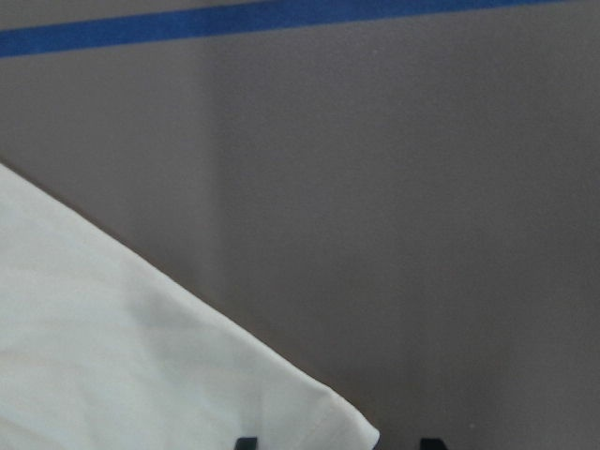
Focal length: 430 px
Input: Depth estimate for the point at (554, 72), please. (in centimeters)
Output: Depth: 14.7 centimeters.
Input: How far apart are the point at (586, 114) and the point at (67, 118) in real space, point to point (centimeters)?
Output: approx 18.6 centimeters
Input: the depth at the point at (67, 118) (centimeters)?
Output: Approximately 16.4 centimeters.
Input: i need the depth for the point at (354, 375)
(in centimeters)
Output: Estimated at 16.2 centimeters.
Input: is the point at (461, 125) further away than 25 centimeters from cam
Write 1 for yes and 0 for no.
Output: 0
Input: How far does the point at (79, 158) lie from the point of view of this shot (centimeters)?
Output: That's 16.5 centimeters.
Input: What depth does the camera see the point at (586, 114) at (centimeters)?
Output: That's 14.7 centimeters.
Input: Please determine how far apart the point at (79, 158) and the point at (461, 125) are. (in centimeters)
Output: About 14.1 centimeters apart.
